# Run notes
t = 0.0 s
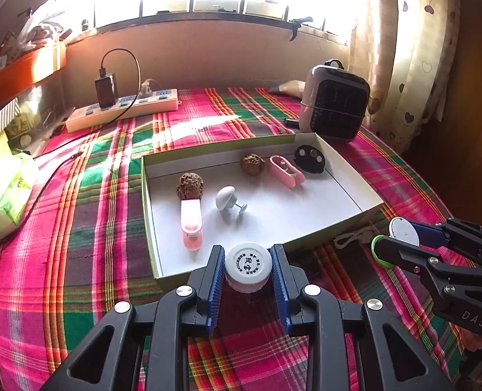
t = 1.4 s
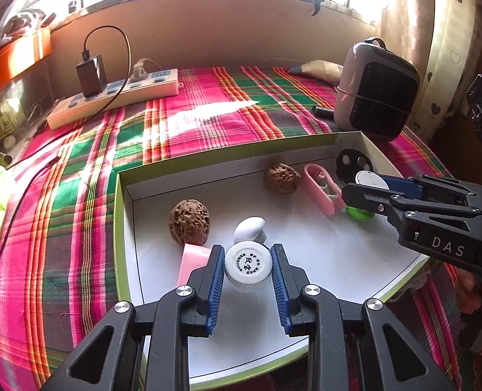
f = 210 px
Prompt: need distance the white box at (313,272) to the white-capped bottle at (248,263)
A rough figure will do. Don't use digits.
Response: Fifty-five millimetres.

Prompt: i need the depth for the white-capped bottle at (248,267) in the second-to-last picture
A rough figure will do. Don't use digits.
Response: One hundred six millimetres.

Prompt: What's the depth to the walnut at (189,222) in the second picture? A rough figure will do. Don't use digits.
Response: One hundred twenty-four millimetres.

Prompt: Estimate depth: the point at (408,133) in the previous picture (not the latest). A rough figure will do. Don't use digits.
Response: Six hundred ninety millimetres.

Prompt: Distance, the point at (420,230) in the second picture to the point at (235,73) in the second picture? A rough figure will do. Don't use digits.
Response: Four hundred seventeen millimetres.

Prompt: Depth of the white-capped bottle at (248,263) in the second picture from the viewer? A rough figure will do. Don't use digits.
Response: One hundred thirteen millimetres.

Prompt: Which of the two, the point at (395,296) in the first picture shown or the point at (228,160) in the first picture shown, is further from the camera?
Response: The point at (228,160) in the first picture shown.

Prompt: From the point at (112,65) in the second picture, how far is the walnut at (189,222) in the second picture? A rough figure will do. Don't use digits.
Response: Four hundred eighty-five millimetres.

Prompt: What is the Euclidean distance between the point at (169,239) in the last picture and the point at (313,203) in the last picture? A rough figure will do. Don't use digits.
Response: One hundred twenty-one millimetres.

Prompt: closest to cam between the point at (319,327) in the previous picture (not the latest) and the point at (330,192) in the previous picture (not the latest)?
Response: The point at (319,327) in the previous picture (not the latest).

